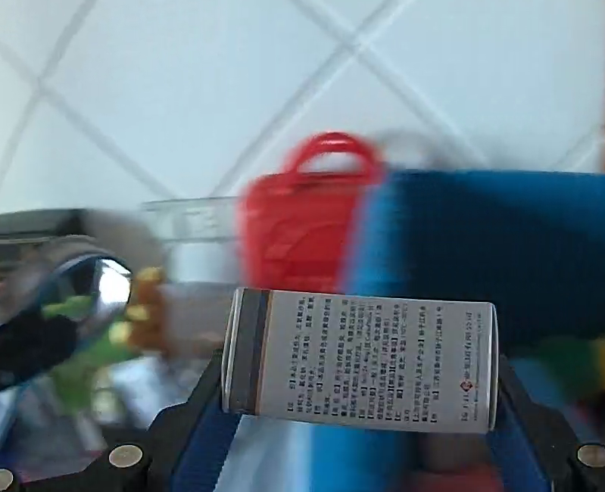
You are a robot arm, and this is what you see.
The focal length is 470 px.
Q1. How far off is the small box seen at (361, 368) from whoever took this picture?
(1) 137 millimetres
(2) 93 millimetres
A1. (2) 93 millimetres

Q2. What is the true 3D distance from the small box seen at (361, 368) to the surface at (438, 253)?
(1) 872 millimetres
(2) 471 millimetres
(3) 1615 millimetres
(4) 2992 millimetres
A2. (2) 471 millimetres

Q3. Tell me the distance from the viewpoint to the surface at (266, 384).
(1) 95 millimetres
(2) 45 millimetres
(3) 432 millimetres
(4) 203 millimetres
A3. (1) 95 millimetres

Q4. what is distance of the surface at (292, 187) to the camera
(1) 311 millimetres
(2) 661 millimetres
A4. (2) 661 millimetres

